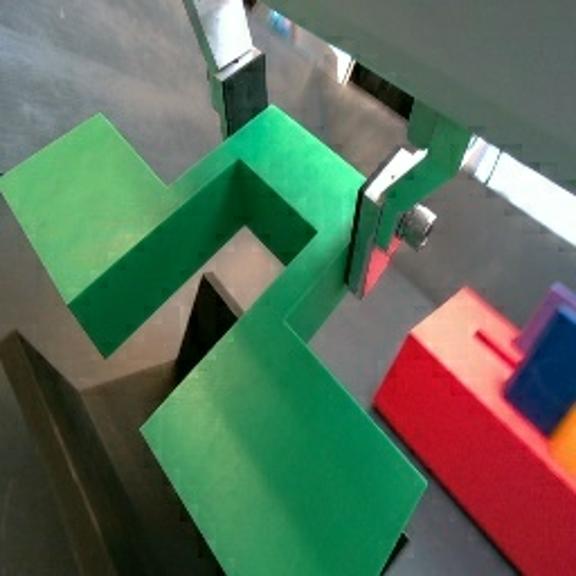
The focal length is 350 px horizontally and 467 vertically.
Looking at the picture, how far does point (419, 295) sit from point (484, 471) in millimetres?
317

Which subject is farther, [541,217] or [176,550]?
[541,217]

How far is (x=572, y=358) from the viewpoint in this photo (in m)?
0.21

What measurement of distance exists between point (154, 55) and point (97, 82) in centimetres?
7.0

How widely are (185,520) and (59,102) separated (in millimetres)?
243

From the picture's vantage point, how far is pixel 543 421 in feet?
0.73

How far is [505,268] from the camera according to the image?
1.526ft

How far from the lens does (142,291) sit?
0.433ft

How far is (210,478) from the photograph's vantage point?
86mm

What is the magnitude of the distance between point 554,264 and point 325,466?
487 millimetres

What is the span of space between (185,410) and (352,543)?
4.8cm

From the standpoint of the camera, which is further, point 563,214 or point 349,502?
point 563,214

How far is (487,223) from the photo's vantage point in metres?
0.48

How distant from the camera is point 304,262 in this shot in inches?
4.59

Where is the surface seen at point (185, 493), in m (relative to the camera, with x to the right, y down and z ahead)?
(-0.023, 0.038, 0.085)

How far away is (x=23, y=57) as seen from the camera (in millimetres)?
239

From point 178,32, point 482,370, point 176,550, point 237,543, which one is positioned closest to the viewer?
point 237,543

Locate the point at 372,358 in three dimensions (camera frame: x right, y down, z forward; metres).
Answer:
(0.080, 0.047, 0.310)

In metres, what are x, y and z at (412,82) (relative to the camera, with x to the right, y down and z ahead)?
(0.027, -0.032, 0.071)

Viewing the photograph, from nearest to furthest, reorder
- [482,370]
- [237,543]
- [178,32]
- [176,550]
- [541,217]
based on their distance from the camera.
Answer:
1. [237,543]
2. [176,550]
3. [482,370]
4. [178,32]
5. [541,217]

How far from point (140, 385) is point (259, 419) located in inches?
3.65

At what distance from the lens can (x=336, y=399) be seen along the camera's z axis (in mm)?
96

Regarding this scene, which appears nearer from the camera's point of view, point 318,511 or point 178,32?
point 318,511
